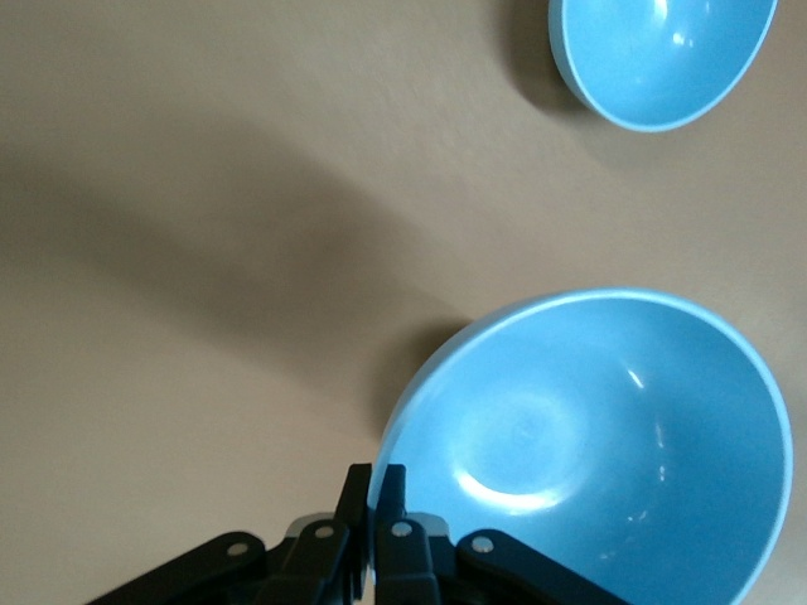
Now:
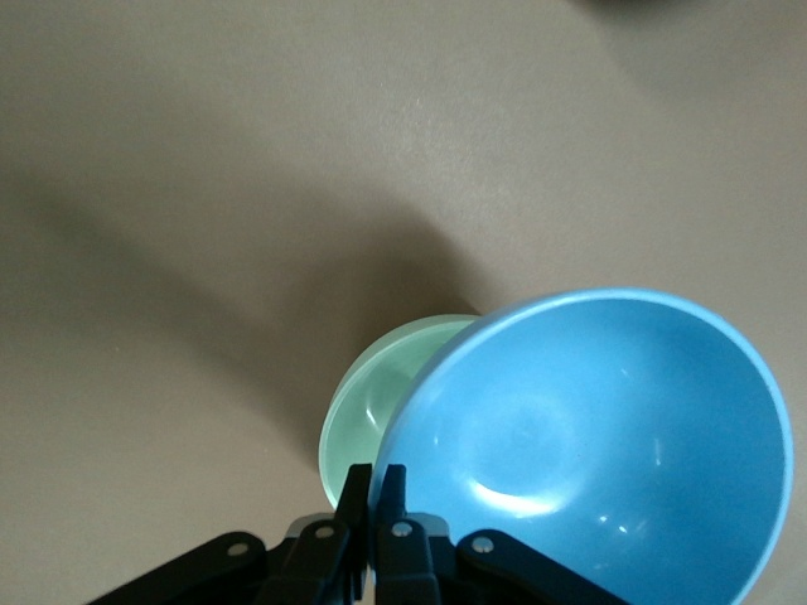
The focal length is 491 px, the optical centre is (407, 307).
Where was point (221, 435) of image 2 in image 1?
[324, 433]
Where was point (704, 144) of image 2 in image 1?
[653, 196]
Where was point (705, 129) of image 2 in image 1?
[653, 186]
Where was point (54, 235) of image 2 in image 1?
[211, 318]
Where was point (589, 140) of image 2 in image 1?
[568, 206]
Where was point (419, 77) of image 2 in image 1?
[445, 184]
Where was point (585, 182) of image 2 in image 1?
[568, 234]
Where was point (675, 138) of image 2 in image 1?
[631, 195]
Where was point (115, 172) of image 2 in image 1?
[247, 273]
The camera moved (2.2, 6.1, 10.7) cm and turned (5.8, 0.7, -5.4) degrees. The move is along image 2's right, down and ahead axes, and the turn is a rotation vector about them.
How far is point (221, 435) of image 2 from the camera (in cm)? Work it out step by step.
Same point in image 1: (324, 433)
Lens distortion: small
Without the rotation = (324, 433) rotated by (-5.8, -0.7, 5.4) degrees = (301, 479)
Shift in x = 301 - 221 = 80 px
Pixels from centre = 301 - 407 = -106 px
Depth = (focal length * move right - pixels from centre * move ahead) / shift = (491 * 2.2 - (-106) * 10.7) / 80 = (1080.2 - (-1134.2)) / 80 = 2214.4 / 80 = 27.7 cm
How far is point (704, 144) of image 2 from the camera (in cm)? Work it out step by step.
Same point in image 1: (653, 196)
Lens distortion: small
Without the rotation = (653, 196) rotated by (-5.8, -0.7, 5.4) degrees = (649, 270)
Shift in y = 270 - 144 = 126 px
Pixels from centre = 270 - 307 = -37 px
Depth = (focal length * move down - pixels from centre * move ahead) / shift = (491 * 6.1 - (-37) * 10.7) / 126 = (2995.1 - (-395.9)) / 126 = 3391 / 126 = 26.9 cm
